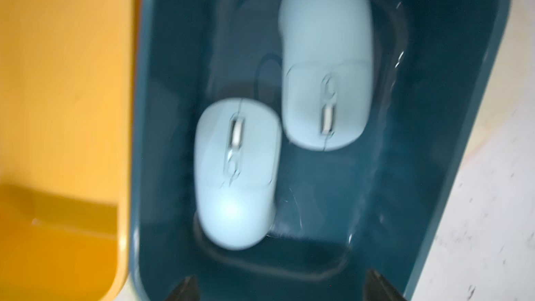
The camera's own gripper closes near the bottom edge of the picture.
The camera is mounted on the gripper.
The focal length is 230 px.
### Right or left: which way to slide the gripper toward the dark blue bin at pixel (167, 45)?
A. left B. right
A

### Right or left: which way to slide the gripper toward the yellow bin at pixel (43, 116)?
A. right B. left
B

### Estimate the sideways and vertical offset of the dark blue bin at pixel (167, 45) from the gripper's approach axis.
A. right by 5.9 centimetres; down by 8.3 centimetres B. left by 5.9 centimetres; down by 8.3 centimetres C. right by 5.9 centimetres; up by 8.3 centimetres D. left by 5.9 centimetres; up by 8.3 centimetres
D

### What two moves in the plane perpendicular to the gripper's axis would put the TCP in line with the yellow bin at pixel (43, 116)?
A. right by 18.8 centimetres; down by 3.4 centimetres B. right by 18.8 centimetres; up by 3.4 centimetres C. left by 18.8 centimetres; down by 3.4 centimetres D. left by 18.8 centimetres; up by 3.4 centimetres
D

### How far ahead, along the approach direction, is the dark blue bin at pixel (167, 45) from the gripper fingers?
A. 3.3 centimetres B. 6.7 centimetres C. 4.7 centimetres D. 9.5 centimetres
B

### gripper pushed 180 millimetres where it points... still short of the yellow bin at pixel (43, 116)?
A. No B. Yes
A

